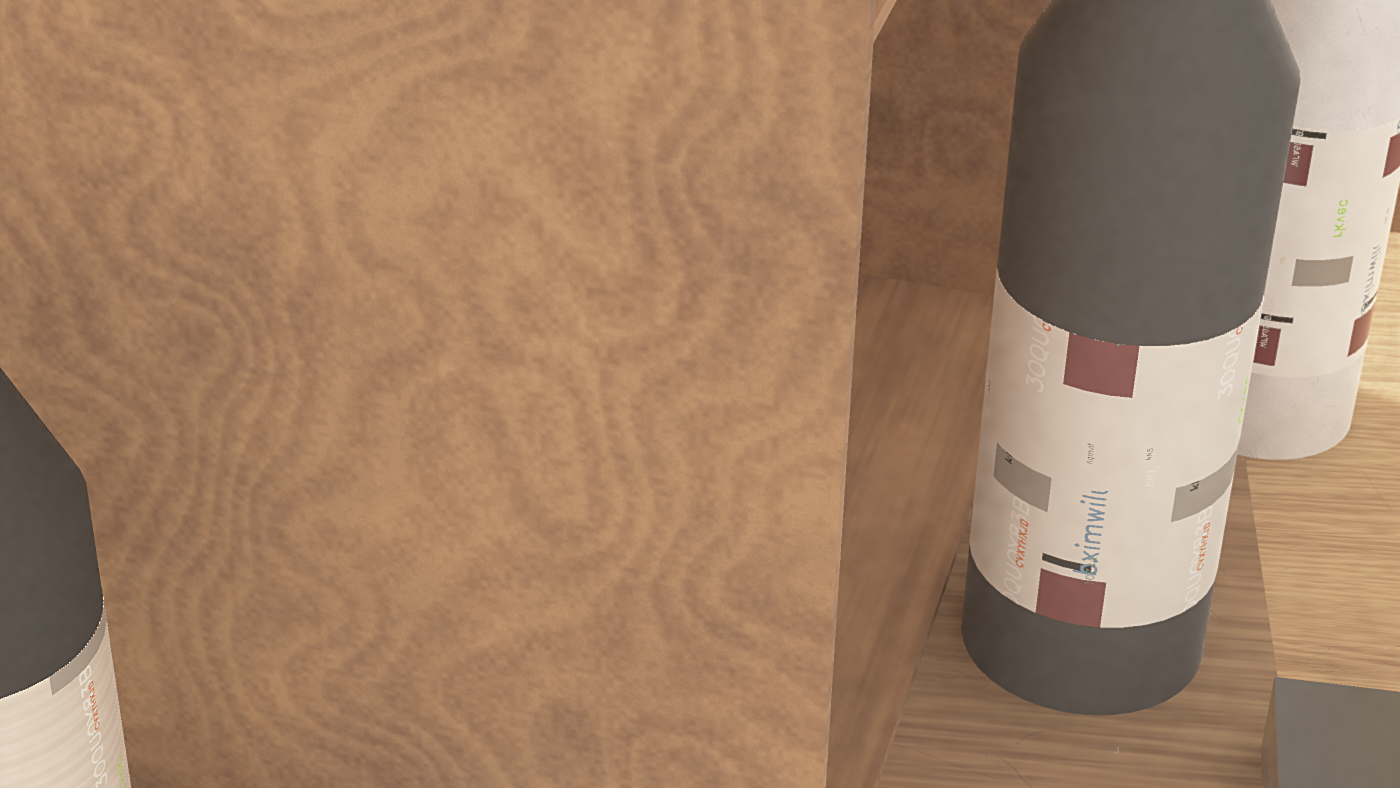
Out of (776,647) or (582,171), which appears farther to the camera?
(776,647)

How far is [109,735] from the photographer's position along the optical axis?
2.288 feet

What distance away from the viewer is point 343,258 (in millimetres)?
674

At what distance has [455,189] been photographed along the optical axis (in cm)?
65.2

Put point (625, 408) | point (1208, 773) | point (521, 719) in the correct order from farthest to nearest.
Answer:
point (1208, 773) > point (521, 719) > point (625, 408)

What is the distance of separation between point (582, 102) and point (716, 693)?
0.616ft

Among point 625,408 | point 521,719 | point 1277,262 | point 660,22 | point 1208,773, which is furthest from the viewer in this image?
point 1277,262

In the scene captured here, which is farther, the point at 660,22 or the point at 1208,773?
the point at 1208,773

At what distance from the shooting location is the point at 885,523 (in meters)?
0.96

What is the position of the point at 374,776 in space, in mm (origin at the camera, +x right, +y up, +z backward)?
(-101, -119, -780)

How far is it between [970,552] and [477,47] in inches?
13.47

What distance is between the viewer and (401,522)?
0.72m

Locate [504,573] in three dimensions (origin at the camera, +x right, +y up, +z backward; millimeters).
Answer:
(-56, -51, -719)

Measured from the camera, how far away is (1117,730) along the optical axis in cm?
87.7

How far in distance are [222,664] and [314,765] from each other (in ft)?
0.14

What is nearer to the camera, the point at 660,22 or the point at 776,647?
the point at 660,22

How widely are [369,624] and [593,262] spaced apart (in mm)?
156

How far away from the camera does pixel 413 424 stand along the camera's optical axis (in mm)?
699

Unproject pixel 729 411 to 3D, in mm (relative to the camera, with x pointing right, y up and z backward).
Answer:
(8, -5, -665)

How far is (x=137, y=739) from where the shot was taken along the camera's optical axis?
0.80m

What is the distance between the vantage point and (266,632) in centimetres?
76.0

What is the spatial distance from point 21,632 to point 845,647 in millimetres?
343

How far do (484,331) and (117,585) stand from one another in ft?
0.56
